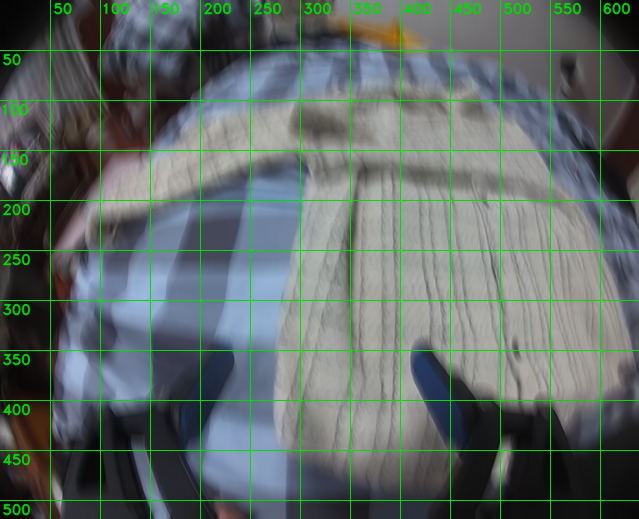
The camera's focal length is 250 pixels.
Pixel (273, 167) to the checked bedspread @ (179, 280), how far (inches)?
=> 7.5 in
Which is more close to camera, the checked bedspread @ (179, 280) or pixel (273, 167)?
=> the checked bedspread @ (179, 280)
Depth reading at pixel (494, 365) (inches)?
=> 7.6 in
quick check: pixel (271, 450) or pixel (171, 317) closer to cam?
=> pixel (271, 450)
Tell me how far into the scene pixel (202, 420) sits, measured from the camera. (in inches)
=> 2.8 in
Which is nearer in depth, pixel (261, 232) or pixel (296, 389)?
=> pixel (296, 389)
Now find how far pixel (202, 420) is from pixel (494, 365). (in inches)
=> 9.9 in
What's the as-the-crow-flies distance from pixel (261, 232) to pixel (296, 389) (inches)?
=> 7.0 in
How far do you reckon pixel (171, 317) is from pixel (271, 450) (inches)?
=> 6.9 in
